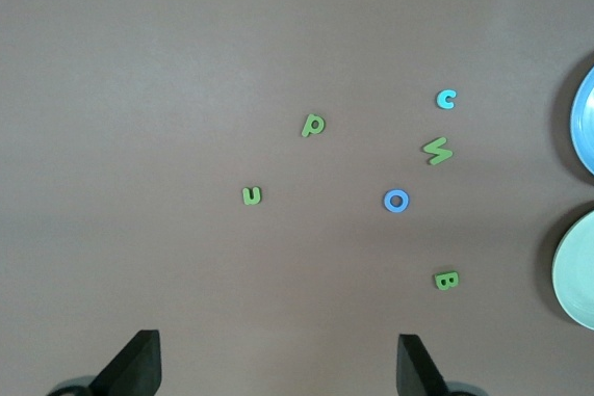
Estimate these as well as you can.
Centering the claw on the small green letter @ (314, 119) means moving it 2.3 centimeters to the right and 13.9 centimeters up.
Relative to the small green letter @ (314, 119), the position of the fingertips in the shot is lower.
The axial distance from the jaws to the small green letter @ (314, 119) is 40.0 centimeters.
